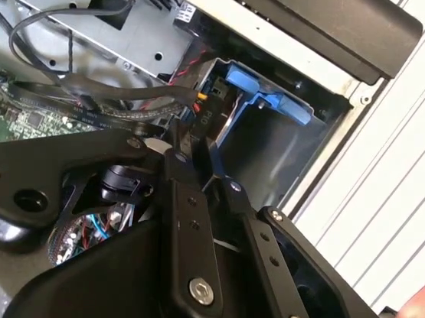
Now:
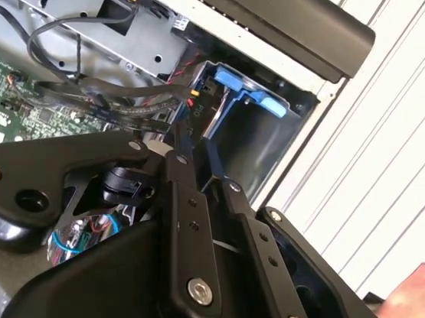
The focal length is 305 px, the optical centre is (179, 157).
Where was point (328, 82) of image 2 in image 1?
[363, 83]
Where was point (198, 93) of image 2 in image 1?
[206, 97]
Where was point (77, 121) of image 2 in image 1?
[70, 125]
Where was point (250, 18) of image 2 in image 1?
[272, 6]
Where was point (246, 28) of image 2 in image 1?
[266, 19]
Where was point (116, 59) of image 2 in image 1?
[112, 57]
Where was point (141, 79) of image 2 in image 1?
[139, 79]
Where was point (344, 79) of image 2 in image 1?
[383, 79]
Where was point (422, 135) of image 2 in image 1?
out of view
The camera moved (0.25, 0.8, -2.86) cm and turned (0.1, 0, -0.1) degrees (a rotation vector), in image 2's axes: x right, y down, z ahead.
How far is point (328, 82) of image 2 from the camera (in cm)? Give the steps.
Same point in image 1: (363, 83)
Lens distortion: small
Corrected for the turn = (363, 83) rotated by (-0.1, 0, 0.1) degrees = (363, 84)
Disparity in x = 363 − 328 = 35 px
Pixels from centre = 363 − 179 = 184 px
Depth = (focal length × move right − pixels from centre × move ahead) / disparity = (305 × 0.25 − 184 × (-2.86)) / 35 = (76.25 − (-526.24)) / 35 = 602.49 / 35 = 17.2 cm
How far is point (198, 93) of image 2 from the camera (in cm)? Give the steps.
Same point in image 1: (206, 97)
Lens distortion: small
Corrected for the turn = (206, 97) rotated by (-0.1, 0, 0.1) degrees = (206, 98)
Disparity in x = 206 − 198 = 8 px, too small to triangulate
Depth ≈ 18.2 cm
